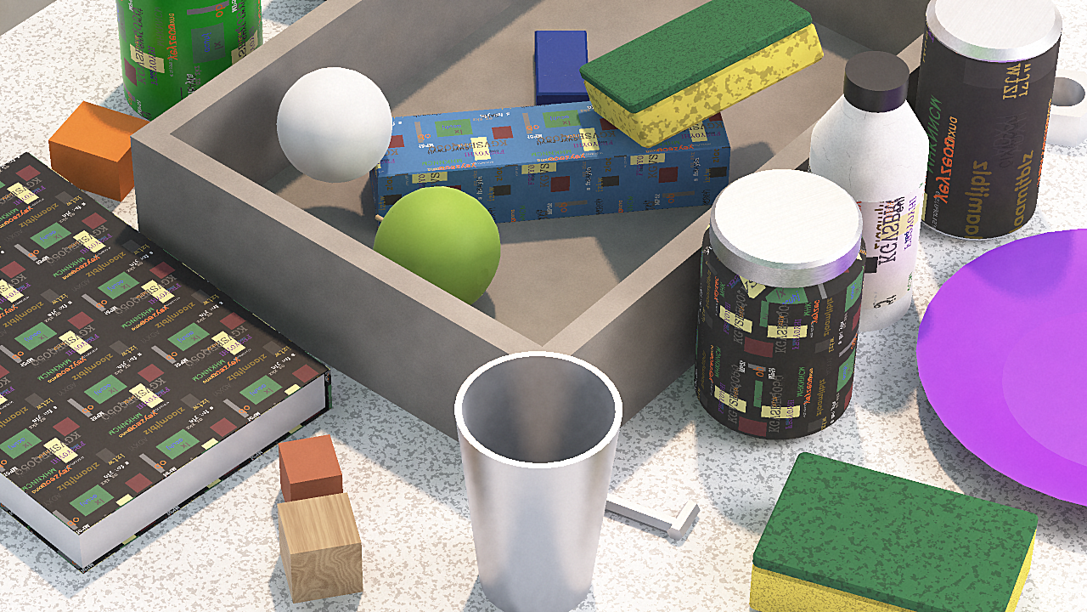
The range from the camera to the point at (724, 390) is 5.2 ft.
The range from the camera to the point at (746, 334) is 5.1 ft.
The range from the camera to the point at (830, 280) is 5.0 ft.
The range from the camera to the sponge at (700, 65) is 5.4 ft.
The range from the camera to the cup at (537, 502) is 4.8 ft.
